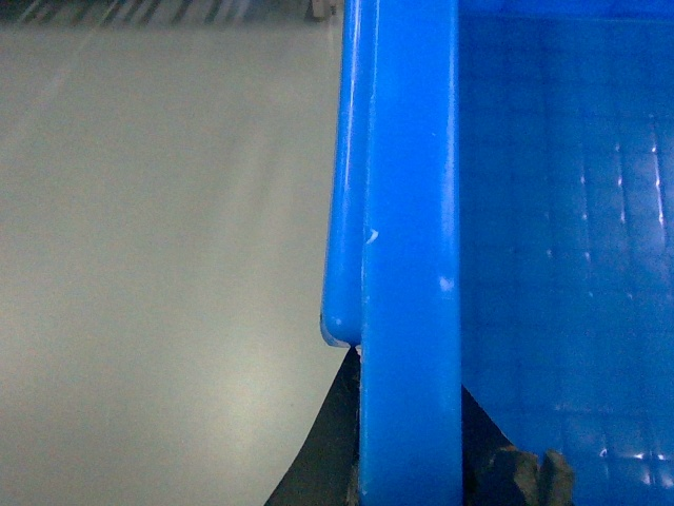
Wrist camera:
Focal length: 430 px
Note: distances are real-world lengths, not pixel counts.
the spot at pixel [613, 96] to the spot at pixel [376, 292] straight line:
25.3 centimeters
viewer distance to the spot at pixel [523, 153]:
23.8 centimeters
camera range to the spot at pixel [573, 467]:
20.6 centimeters
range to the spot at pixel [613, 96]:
24.5 centimeters
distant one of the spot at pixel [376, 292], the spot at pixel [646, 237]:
the spot at pixel [646, 237]
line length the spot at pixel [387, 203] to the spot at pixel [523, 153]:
20.1 centimeters
